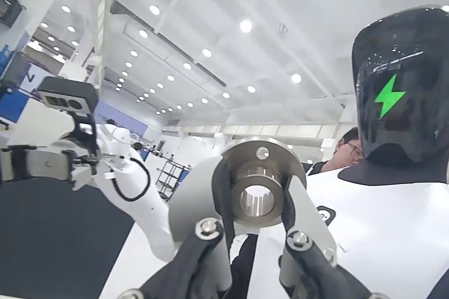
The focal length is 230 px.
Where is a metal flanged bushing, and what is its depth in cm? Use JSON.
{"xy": [260, 166], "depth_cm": 12.9}
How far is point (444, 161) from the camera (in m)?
0.34
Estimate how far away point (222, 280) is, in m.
0.10
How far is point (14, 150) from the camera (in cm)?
28.5
